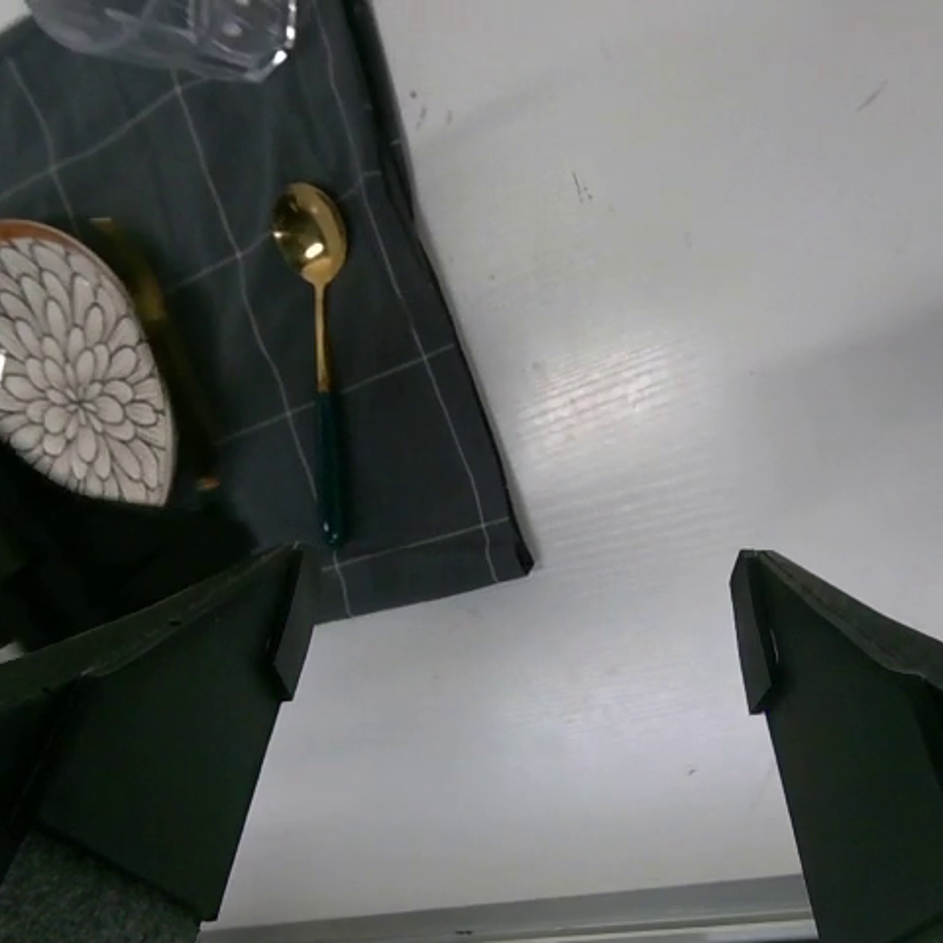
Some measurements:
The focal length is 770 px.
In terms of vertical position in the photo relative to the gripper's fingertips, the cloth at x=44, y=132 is further up.
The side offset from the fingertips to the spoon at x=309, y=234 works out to 0.115 m left.
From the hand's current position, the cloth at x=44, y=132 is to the left.
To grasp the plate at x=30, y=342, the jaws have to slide left.
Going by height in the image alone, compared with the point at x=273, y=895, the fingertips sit higher.
